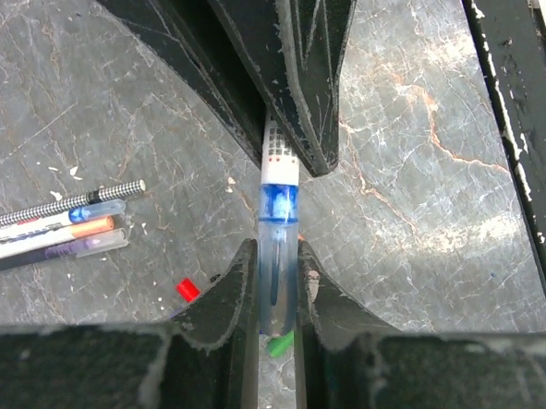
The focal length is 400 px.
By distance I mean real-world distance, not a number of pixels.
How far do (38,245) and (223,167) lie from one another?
0.522 ft

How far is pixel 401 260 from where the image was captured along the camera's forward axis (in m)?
0.31

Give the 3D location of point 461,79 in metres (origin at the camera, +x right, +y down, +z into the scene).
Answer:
(0.144, -0.096, 0.300)

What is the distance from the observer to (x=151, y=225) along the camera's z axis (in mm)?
321

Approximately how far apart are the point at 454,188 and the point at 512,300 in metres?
0.10

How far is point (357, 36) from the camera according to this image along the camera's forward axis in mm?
305

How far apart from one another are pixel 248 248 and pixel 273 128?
0.04m

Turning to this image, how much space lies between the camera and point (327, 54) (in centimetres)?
11.3

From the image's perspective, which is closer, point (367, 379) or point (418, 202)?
point (367, 379)

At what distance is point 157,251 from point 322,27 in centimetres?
25.3

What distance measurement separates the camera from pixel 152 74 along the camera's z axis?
0.32 m

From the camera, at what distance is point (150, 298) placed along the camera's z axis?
0.32 meters

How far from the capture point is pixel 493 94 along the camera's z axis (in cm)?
29.9

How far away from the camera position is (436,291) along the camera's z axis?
0.30 meters

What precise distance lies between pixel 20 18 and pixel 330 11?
0.32 m

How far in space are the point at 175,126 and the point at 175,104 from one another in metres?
0.02

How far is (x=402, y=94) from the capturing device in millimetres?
303

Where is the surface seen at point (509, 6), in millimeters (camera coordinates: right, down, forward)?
(180, -152, 296)

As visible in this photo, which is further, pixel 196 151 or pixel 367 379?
pixel 196 151

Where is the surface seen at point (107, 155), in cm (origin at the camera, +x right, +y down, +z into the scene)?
(-13.2, -3.9, 32.2)

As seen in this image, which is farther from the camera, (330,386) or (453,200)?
(453,200)
